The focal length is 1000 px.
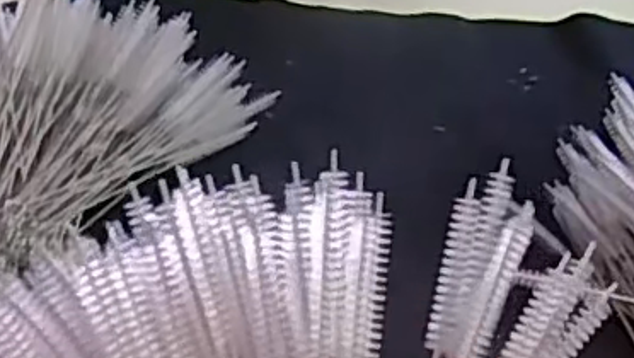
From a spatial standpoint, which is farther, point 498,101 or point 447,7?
point 447,7

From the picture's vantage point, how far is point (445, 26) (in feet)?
2.085

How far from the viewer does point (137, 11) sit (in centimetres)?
57.2

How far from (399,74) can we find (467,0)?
7.8cm

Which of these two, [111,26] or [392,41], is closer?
[111,26]

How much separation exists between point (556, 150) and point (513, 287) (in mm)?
228

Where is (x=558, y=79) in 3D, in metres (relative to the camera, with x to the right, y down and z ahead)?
(0.142, -0.059, 0.586)

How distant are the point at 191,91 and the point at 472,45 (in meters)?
0.179

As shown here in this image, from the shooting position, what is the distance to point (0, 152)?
1.761 ft

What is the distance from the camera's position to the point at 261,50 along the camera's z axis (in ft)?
2.046

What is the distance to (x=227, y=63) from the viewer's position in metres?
0.581

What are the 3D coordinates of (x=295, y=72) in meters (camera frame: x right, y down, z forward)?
(-0.013, -0.065, 0.610)

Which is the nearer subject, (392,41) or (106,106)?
(106,106)

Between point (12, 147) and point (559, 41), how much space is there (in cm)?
32.5

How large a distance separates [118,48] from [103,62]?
12 millimetres

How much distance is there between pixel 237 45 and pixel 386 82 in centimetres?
9.7

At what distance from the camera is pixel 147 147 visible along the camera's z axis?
1.815 ft

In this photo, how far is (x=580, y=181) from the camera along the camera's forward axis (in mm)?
525

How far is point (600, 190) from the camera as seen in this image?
0.518m

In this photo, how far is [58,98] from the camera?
552 millimetres

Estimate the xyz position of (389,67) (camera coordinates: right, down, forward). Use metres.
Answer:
(0.045, -0.069, 0.614)
